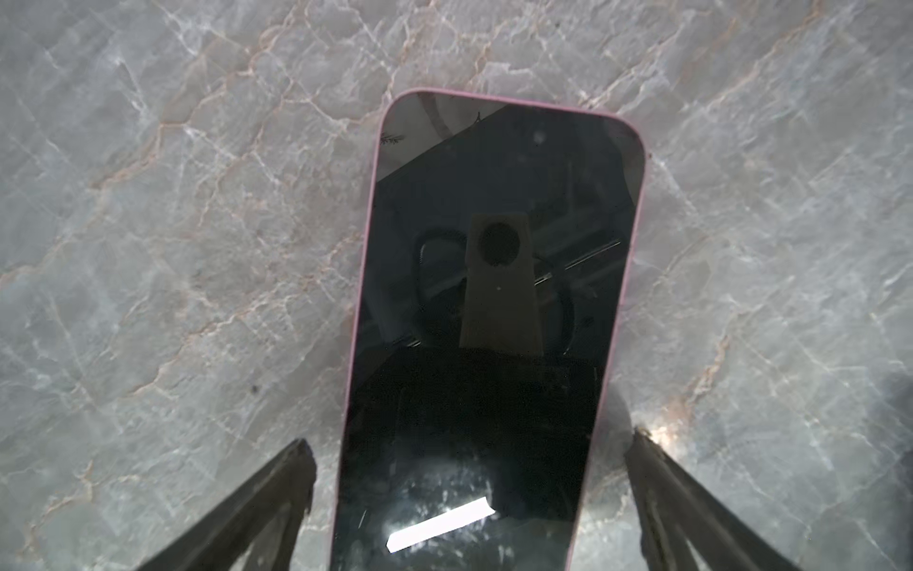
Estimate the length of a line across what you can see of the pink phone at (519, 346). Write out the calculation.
Real size ≈ 7.0 cm
Edge pixels: (356, 326), (607, 358)
Size in the image = √((607 - 356)² + (358 - 326)²) = 253 px
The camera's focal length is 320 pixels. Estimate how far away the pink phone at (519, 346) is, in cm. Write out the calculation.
Depth = focal length × real size / size in the image = 320 × 7.0 / 253 = 8.9 cm
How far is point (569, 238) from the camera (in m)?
0.09
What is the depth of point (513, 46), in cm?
9.3
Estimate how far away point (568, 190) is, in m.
0.09
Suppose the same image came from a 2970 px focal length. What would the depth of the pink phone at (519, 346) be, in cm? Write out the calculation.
Depth = focal length × real size / size in the image = 2970 × 7.0 / 253 = 82.2 cm
